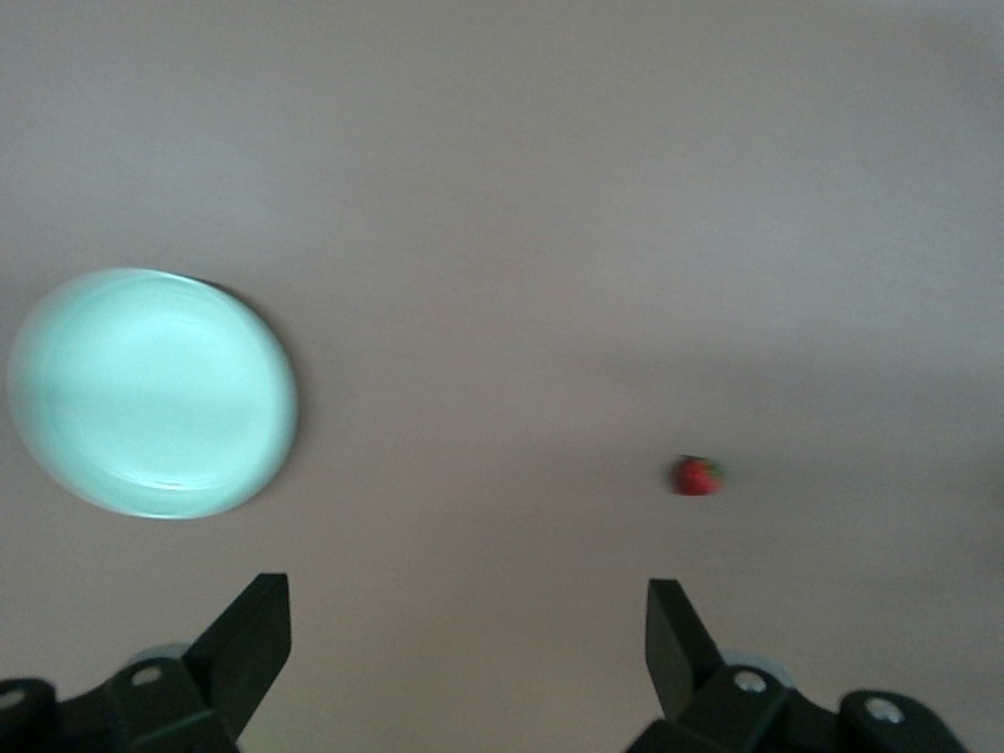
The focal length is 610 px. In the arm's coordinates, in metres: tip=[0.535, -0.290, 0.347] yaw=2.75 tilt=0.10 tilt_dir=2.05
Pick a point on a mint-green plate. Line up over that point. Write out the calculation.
Mint-green plate: pixel (152, 392)
Where the gripper would land: (461, 393)
Offset right in the image: about -0.250 m
Offset up in the image: about 0.008 m
Image right, in the arm's axes = (cos(yaw), sin(yaw)) = (cos(2.75), sin(2.75)) = (-0.924, 0.382)
Image up, in the arm's axes = (-sin(yaw), cos(yaw)) = (-0.382, -0.924)
Move = offset right * image right + offset up * image up = -0.250 * (-0.924, 0.382) + 0.008 * (-0.382, -0.924) = (0.228, -0.103) m
New position = tip + move = (0.535, -0.290) + (0.228, -0.103) = (0.763, -0.393) m
Distance to move = sqrt(0.228^2 + (-0.103)^2) = 0.250 m
Lined up to begin with (within 0.02 m)? 0.250 >= 0.02, so no
